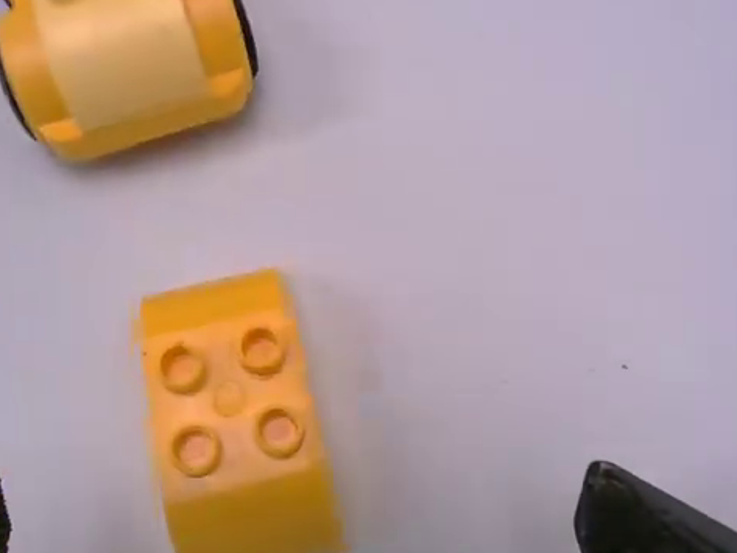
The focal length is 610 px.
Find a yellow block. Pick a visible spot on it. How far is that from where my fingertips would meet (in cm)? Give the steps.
Where the fingertips would meet: pixel (289, 500), depth ≈ 9.5 cm
Yellow block: pixel (240, 457), depth ≈ 11.3 cm
Forward = object depth − fingertip depth = 11.3 − 9.5 = 1.8 cm
Right of the fingertips ≈ -0.9 cm
Down from the fingertips ≈ -0.1 cm
Total distance = √(forward² + right² + down²) = √(1.8² + (-0.9)² + (-0.1)²) = 2.0 cm
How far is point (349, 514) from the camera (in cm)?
13.0
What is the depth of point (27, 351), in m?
0.147
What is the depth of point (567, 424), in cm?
13.5
